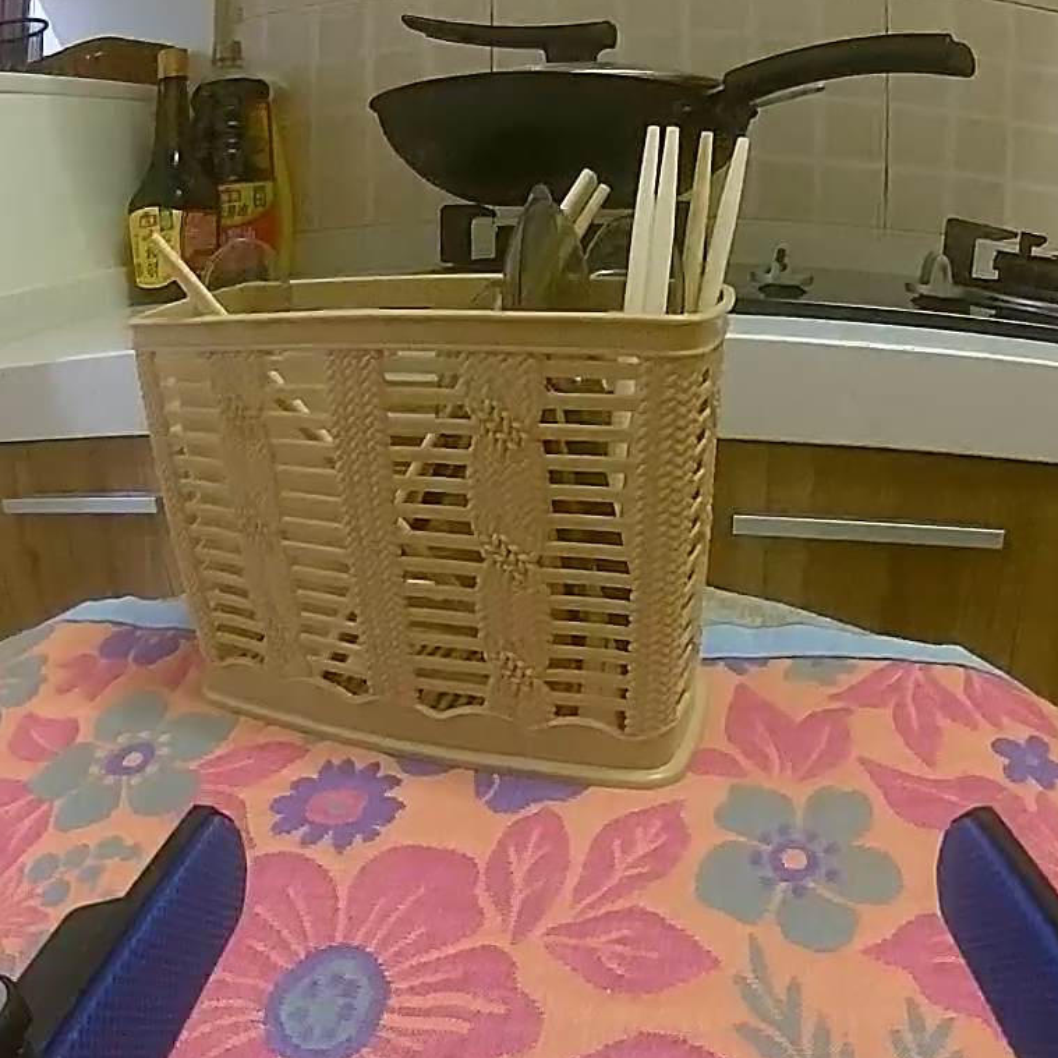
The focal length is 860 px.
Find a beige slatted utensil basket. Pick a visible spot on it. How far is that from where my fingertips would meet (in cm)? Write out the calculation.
Where the fingertips would meet: pixel (606, 823), depth ~ 12.9 cm
Beige slatted utensil basket: pixel (443, 515), depth ~ 23.5 cm
Forward = object depth - fingertip depth = 23.5 - 12.9 = 10.6 cm
Right of the fingertips ~ -4.4 cm
Down from the fingertips ~ -5.7 cm
Total distance = sqrt(forward**2 + right**2 + down**2) = sqrt(10.6**2 + (-4.4)**2 + (-5.7)**2) = 12.8 cm
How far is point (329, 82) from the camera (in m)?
0.874
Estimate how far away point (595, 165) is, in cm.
56.6
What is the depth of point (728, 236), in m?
0.245
